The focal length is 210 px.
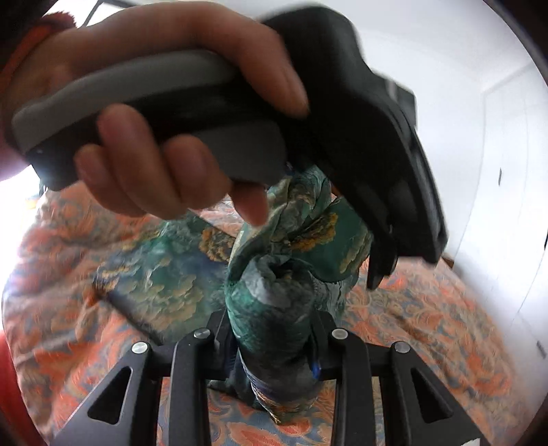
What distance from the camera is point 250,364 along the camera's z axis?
88 millimetres

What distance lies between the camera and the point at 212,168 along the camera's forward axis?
0.063 metres

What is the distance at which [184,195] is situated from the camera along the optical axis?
62 millimetres

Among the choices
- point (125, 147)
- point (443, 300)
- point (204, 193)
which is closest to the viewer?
point (125, 147)

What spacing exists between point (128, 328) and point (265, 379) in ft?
0.584

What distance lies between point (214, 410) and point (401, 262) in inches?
27.18

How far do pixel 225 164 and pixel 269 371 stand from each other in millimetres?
93

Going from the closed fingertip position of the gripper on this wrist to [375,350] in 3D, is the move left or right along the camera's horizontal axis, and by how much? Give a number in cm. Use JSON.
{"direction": "right", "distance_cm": 4.1}

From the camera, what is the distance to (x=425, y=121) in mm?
1444

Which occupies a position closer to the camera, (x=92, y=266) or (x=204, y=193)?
(x=204, y=193)

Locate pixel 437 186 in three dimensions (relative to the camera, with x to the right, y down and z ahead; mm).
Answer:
(1704, -511, 1601)

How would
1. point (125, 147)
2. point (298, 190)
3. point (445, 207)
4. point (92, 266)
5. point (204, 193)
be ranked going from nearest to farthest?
point (125, 147)
point (204, 193)
point (298, 190)
point (92, 266)
point (445, 207)

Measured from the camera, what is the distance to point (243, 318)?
0.075 m

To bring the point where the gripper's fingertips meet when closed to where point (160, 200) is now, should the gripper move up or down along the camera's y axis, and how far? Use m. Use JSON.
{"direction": "up", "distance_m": 0.047}

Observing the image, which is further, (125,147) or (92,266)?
(92,266)

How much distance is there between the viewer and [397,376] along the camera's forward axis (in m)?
0.050

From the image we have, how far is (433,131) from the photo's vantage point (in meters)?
1.441

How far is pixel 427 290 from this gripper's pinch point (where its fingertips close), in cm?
55.9

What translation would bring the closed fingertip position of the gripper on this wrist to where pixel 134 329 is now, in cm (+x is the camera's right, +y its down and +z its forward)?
(-15.1, 6.6, 5.2)

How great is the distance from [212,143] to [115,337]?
221 millimetres

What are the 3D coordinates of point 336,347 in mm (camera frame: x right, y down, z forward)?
(26, 43, 72)

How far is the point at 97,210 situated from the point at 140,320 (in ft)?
1.065

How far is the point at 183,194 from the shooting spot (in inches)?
2.44

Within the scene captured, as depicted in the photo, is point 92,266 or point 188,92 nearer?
point 188,92

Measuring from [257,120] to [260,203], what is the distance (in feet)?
0.106

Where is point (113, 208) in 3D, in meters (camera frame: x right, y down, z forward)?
(-0.050, -0.009, 0.053)

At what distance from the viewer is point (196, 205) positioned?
0.223ft
